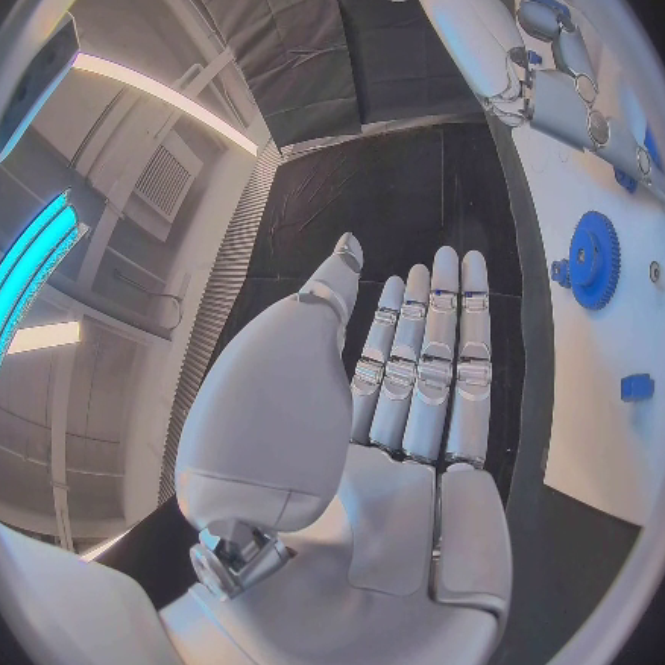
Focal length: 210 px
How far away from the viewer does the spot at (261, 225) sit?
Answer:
Around 1222 mm
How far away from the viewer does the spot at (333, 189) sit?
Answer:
Around 980 mm
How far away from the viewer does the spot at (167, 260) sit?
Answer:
Around 1684 mm
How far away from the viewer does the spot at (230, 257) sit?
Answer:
Around 1374 mm
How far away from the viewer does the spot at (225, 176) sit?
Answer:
Around 1873 mm
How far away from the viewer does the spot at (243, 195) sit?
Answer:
Around 1504 mm
